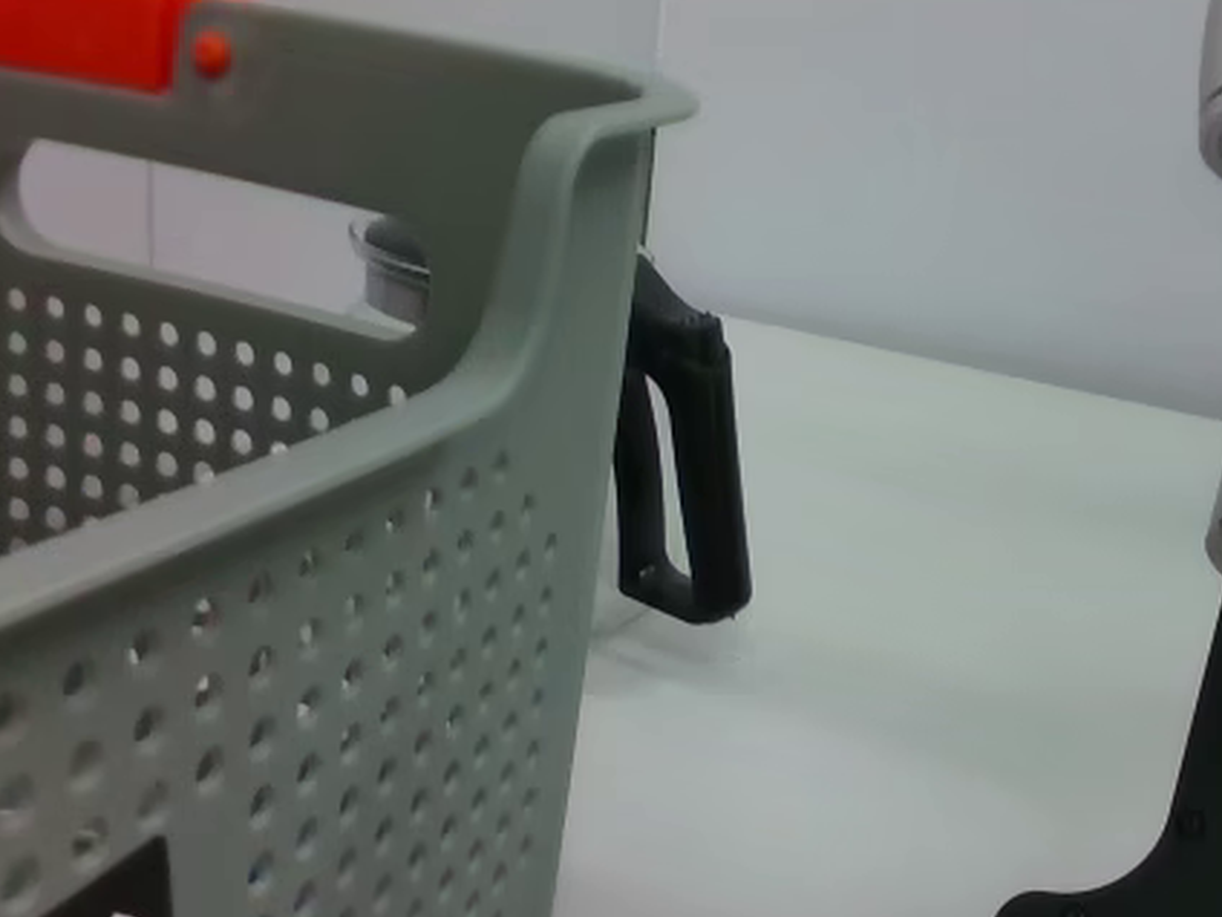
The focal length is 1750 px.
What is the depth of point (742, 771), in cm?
47.3
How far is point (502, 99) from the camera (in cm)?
33.5
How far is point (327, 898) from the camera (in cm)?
25.2
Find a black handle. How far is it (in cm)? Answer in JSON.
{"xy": [675, 344], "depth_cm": 48.2}
